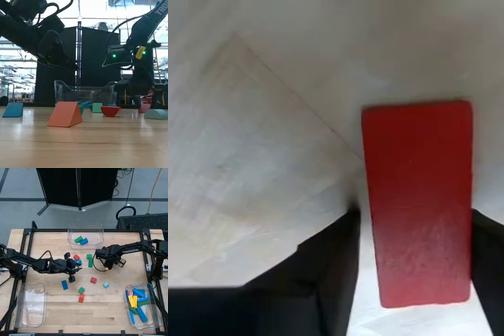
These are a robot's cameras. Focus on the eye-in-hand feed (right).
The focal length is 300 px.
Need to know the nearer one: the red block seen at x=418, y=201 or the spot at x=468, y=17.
the spot at x=468, y=17
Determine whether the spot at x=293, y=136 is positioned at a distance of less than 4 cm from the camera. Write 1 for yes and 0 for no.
0
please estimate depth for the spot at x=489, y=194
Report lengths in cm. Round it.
9 cm
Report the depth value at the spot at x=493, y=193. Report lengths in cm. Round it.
9 cm
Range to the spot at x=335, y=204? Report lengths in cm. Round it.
10 cm
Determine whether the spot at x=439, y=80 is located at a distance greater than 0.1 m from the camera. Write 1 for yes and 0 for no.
0
